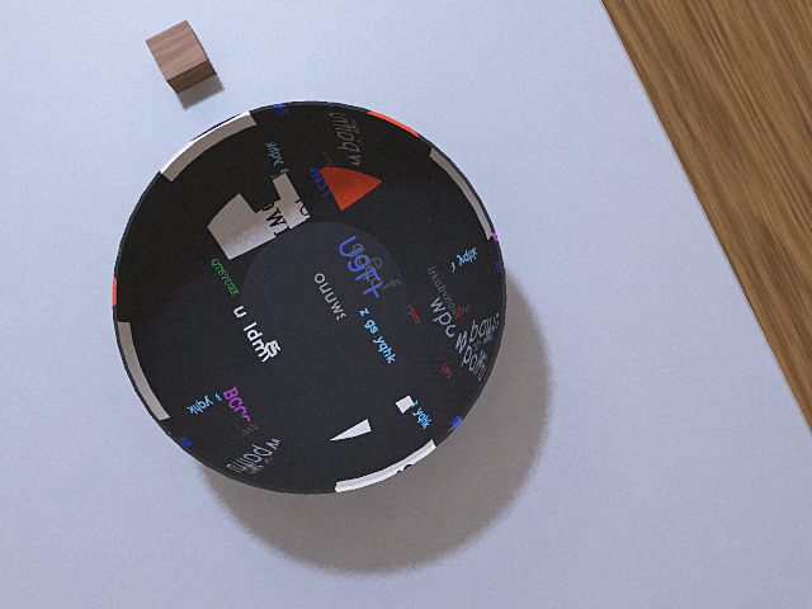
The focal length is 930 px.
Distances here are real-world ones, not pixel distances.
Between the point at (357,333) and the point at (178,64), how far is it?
14.1 cm
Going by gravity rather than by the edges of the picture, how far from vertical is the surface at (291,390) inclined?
54 deg
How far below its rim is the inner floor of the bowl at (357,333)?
6.4 cm
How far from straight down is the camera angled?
3 deg
